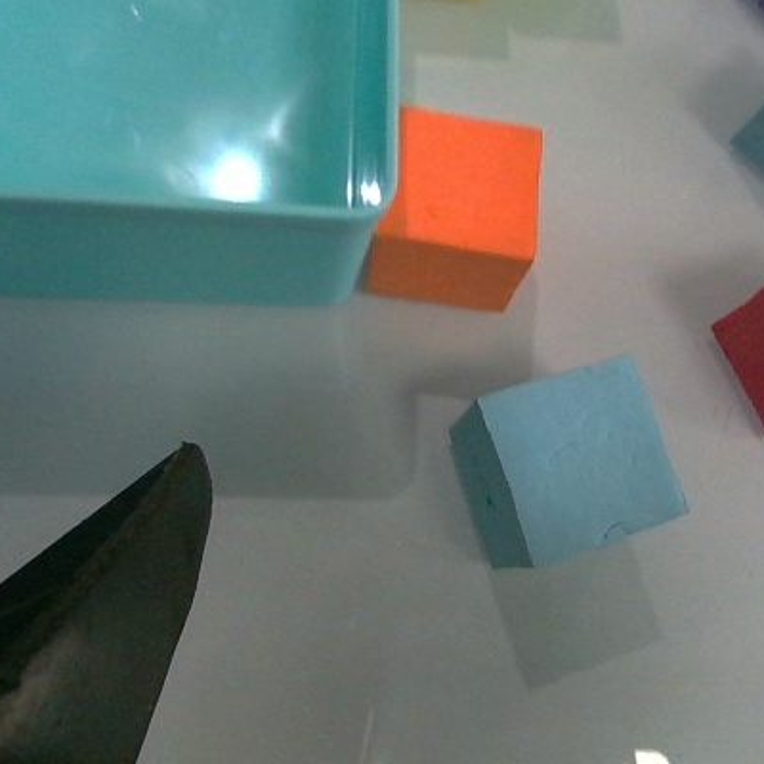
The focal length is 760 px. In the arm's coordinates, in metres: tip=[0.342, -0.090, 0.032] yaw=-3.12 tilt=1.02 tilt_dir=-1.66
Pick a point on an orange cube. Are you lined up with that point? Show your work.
Orange cube: pixel (457, 209)
Where the gripper would land if it went straight down: (341, 629)
Error right in the picture ≈ 0.025 m
Error up in the picture ≈ 0.141 m
Picture right, in the arm's axes = (cos(yaw), sin(yaw)) = (cos(-3.12), sin(-3.12)) = (-1.000, -0.022)
Picture up, in the arm's axes = (-sin(yaw), cos(yaw)) = (0.022, -1.000)
Move = error right × picture right + error up × picture up = 0.025 × (-1.000, -0.022) + 0.141 × (0.022, -1.000) = (-0.022, -0.142) m
Goal = tip + move = (0.342, -0.090) + (-0.022, -0.142) = (0.320, -0.232) m
Distance to move = √((-0.022)² + (-0.142)²) = 0.144 m
Lined up (within 0.02 m)? 0.144 ≥ 0.02, so no
